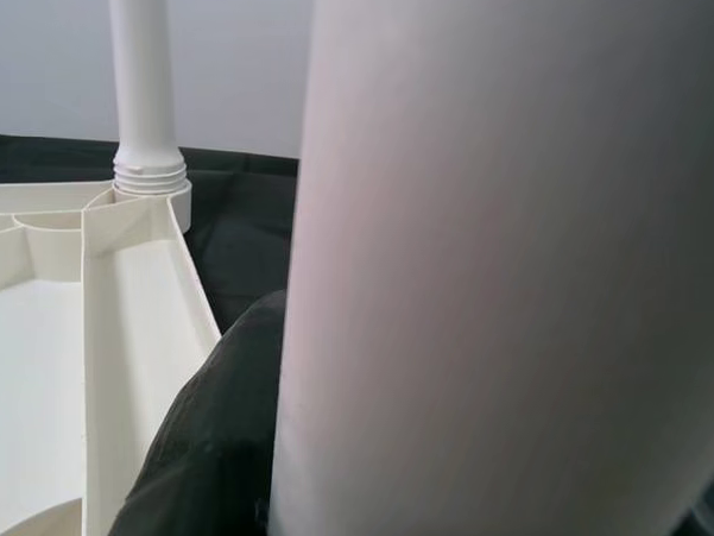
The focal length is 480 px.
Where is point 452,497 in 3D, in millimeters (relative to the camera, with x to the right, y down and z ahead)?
(12, 29, 61)

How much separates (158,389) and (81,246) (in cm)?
13.5

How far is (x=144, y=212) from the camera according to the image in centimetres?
32.0

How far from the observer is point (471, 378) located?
2.18 inches

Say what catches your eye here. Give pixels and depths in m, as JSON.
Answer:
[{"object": "leg", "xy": [504, 271], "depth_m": 0.050}]

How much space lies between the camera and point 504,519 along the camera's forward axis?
2.44 inches

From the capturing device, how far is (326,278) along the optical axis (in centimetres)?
5.9

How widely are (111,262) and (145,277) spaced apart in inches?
1.18

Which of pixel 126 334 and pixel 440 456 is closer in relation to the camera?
pixel 440 456

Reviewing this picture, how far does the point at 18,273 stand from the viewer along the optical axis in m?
0.280

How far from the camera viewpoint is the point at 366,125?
0.168 feet

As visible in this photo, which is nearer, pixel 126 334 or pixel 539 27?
pixel 539 27

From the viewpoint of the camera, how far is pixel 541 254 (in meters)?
0.049

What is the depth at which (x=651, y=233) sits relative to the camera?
4.7 cm

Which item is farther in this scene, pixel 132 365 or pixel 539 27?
pixel 132 365

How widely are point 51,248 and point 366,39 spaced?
12.17 inches

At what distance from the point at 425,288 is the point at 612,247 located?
0.019m

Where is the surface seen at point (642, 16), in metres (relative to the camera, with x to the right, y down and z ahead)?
(0.025, -0.022, 0.041)
